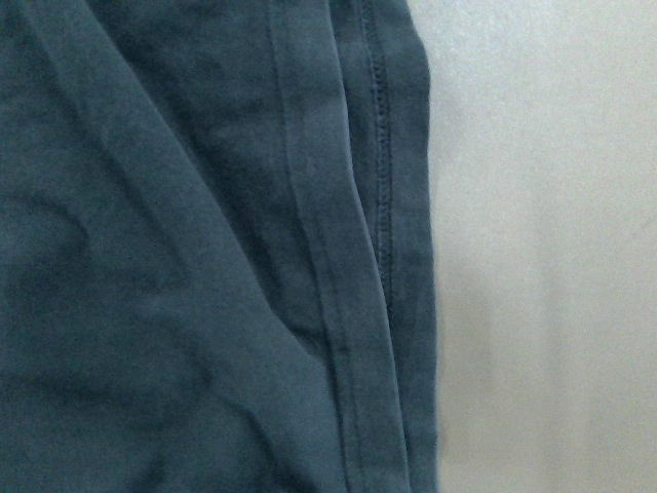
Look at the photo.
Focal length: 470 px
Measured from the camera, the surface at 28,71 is 16.2 centimeters away.
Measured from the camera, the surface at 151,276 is 15.3 centimeters away.
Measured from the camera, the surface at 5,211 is 15.2 centimeters away.
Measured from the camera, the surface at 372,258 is 15.8 centimeters away.
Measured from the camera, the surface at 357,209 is 15.6 centimeters away.
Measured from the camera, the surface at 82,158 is 15.6 centimeters away.
